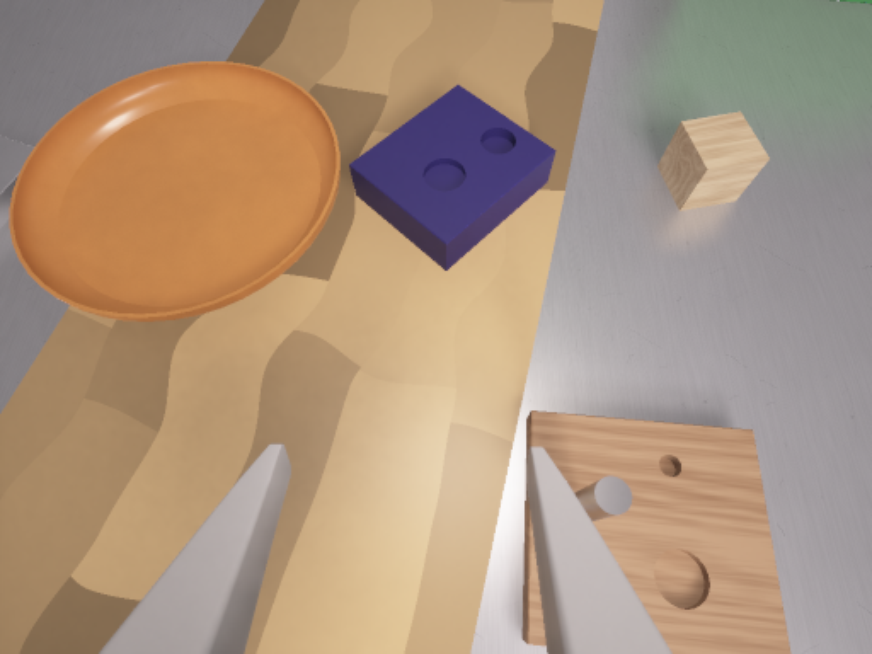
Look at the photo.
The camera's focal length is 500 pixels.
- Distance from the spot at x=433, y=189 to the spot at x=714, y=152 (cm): 13
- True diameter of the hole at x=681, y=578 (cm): 2
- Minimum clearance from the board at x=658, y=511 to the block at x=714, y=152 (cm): 11
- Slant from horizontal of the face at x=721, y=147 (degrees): 0
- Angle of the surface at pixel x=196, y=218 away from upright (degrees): 90
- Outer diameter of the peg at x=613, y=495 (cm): 1
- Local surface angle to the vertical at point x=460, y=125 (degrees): 90
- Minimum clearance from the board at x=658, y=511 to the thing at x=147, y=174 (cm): 12
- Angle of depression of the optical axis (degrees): 65
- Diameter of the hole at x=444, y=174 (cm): 2
